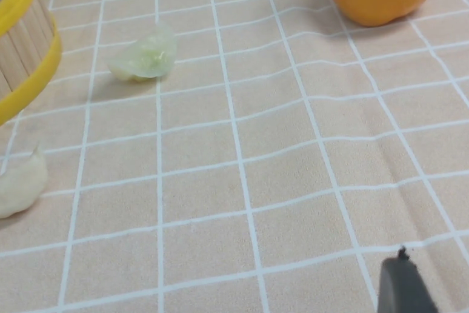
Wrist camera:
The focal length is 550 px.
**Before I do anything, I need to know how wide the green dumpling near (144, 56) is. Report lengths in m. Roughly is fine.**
0.03 m

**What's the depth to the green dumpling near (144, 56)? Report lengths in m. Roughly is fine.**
0.39 m

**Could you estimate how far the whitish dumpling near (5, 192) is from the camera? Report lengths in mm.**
301 mm

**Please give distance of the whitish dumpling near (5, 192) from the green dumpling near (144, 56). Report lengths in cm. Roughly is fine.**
14 cm

